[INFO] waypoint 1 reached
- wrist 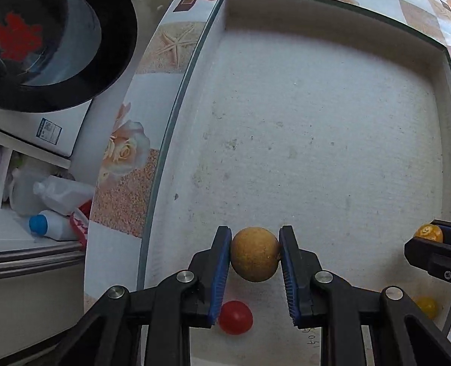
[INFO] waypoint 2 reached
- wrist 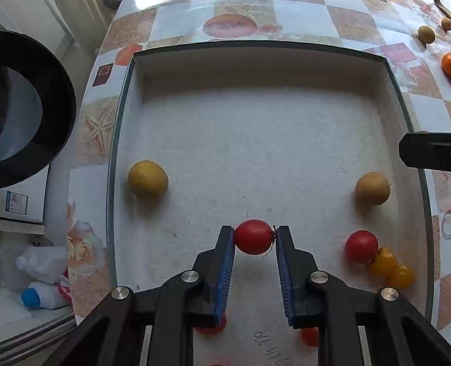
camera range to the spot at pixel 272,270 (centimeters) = 14.2
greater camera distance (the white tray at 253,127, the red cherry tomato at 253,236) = white tray
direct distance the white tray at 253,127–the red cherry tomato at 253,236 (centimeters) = 8.4
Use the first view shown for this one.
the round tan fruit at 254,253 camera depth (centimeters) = 10.5
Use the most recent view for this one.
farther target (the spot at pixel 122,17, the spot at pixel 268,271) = spot at pixel 122,17
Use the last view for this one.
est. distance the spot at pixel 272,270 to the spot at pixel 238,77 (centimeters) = 14.8
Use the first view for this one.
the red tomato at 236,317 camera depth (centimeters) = 11.7
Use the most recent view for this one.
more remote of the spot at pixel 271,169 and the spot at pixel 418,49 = spot at pixel 418,49
